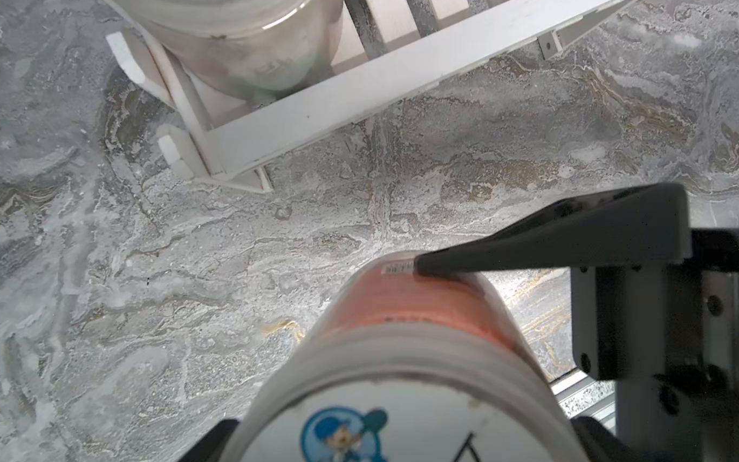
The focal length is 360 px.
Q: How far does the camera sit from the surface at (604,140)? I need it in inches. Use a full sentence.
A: The camera is separated from the surface at (604,140) by 13.2 inches.
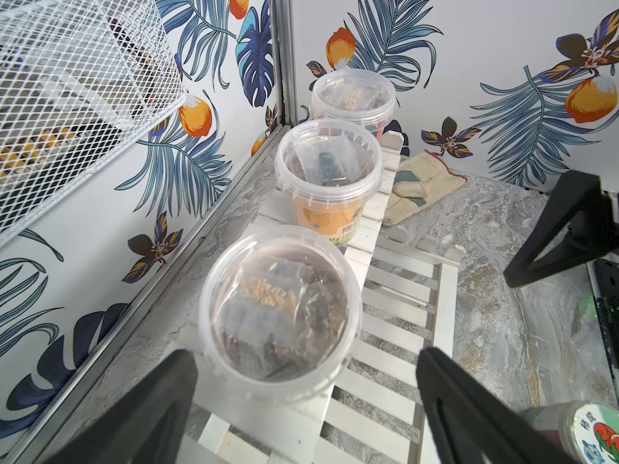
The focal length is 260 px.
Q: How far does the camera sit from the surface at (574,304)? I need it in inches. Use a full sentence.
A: The camera is separated from the surface at (574,304) by 18.1 inches.
